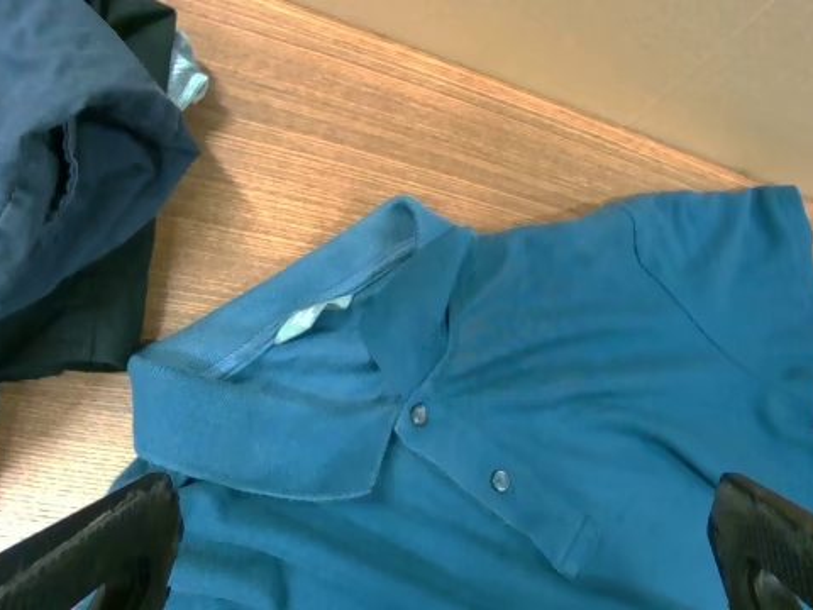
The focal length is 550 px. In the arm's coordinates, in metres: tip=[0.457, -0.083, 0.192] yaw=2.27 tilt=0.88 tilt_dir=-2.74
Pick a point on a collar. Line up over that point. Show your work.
Collar: pixel (314, 382)
Spot straight below the gripper: (307, 511)
Error right in the picture ≈ -0.003 m
Error up in the picture ≈ 0.064 m
Picture right, in the arm's axes = (cos(yaw), sin(yaw)) = (cos(2.27), sin(2.27)) = (-0.644, 0.765)
Picture up, in the arm's axes = (-sin(yaw), cos(yaw)) = (-0.765, -0.644)
Move = error right × picture right + error up × picture up = -0.003 × (-0.644, 0.765) + 0.064 × (-0.765, -0.644) = (-0.047, -0.044) m
Goal = tip + move = (0.457, -0.083) + (-0.047, -0.044) = (0.410, -0.127) m
Distance to move = √((-0.047)² + (-0.044)²) = 0.064 m
Lined up before moving (within 0.02 m)? 0.064 ≥ 0.02, so no
